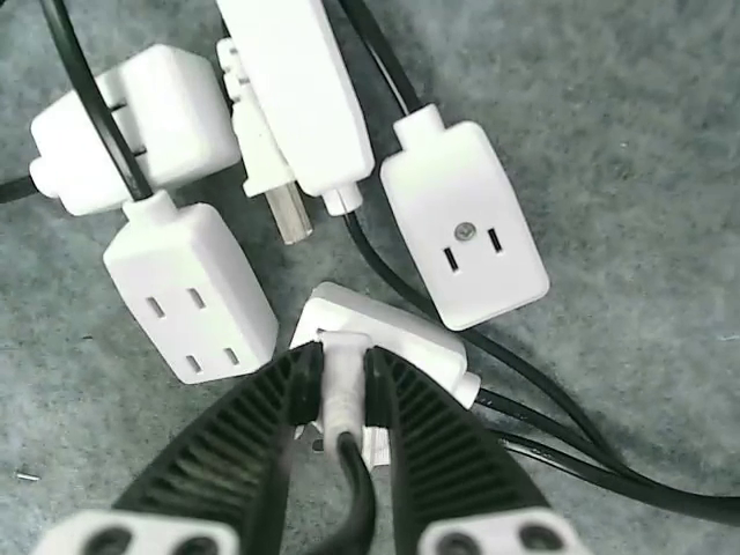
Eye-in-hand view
I'd like the distance from the camera to the grey bench at (601,140). [centimeters] It's roughly 14 cm from the lens.
I'd like the distance from the camera to the white two-prong plug at (343,393). [centimeters] It's roughly 12 cm from the lens.
I'd like the distance from the camera to the surface at (93,496). [centimeters] It's roughly 19 cm from the lens.
I'd like the distance from the camera to the white outlet socket at (398,333). [centimeters] It's roughly 15 cm from the lens.
I'd like the distance from the camera to the surface at (53,509). [centimeters] It's roughly 19 cm from the lens.
I'd like the distance from the camera to the surface at (658,374). [centimeters] It's roughly 16 cm from the lens.
How far does the camera sit from the surface at (417,312) (centimeters)? I'd say 16 cm.
So how far away from us is the surface at (156,334) in this picture (centimeters)? The camera is 15 cm from the surface at (156,334).
